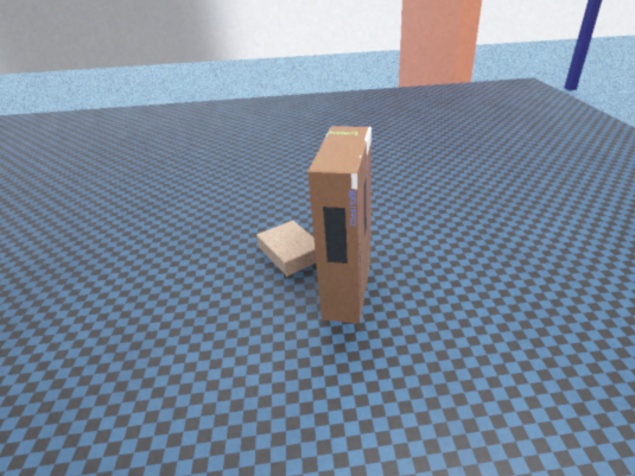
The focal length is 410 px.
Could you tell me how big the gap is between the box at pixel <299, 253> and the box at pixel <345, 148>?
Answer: Approx. 0.5 inches
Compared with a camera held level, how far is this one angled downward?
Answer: Approx. 35°
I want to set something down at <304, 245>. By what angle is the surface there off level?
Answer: Approx. 1°
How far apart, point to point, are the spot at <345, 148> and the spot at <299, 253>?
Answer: Approx. 4.7 inches
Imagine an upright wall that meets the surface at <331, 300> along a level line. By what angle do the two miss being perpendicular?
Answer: Approx. 90°
